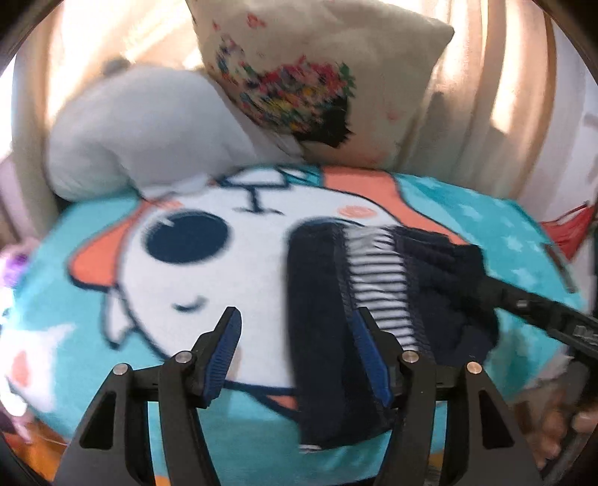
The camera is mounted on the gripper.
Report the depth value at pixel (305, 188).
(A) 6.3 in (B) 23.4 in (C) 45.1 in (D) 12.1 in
D
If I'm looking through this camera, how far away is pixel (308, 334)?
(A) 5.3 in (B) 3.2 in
A
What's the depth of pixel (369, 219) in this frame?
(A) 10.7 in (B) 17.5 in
A
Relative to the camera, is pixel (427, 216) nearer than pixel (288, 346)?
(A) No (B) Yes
A
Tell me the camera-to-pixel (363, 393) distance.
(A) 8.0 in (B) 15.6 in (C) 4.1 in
C
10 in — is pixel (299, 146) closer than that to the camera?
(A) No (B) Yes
A
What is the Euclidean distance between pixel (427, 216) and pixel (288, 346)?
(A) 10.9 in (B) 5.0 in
A
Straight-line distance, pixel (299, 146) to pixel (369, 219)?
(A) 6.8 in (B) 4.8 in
A
